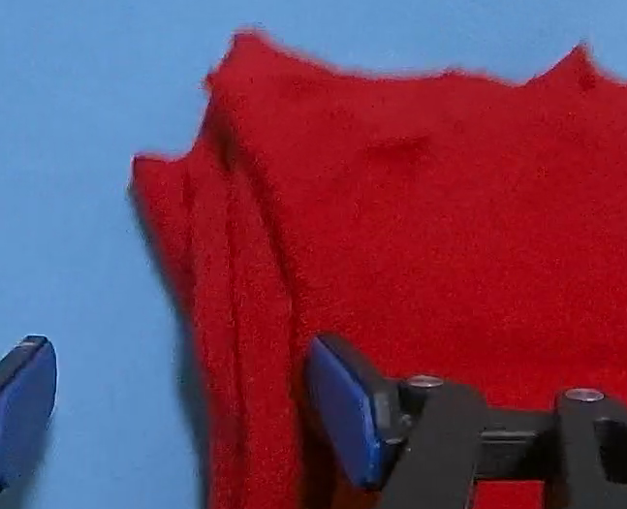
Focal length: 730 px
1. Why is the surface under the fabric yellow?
It's blue, not yellow.
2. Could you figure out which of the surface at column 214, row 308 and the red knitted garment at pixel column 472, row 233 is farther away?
red knitted garment at pixel column 472, row 233
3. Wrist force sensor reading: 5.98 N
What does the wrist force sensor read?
5.98 N
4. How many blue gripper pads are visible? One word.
Two
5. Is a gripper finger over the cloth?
Yes, one is.
